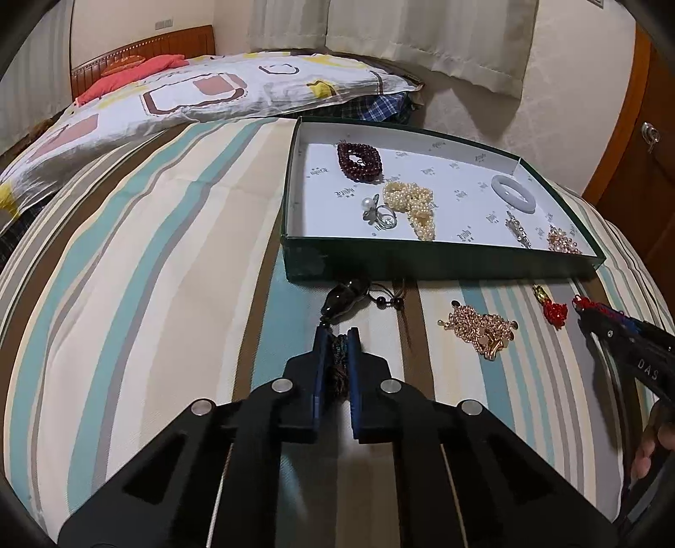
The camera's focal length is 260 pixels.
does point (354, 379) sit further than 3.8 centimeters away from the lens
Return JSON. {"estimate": true}
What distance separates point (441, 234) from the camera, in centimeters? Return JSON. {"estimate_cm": 19.6}
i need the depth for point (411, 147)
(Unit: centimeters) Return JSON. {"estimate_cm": 29.1}
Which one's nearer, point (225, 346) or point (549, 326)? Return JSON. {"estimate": "point (225, 346)"}
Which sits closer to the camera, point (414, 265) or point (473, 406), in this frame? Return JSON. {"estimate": "point (473, 406)"}
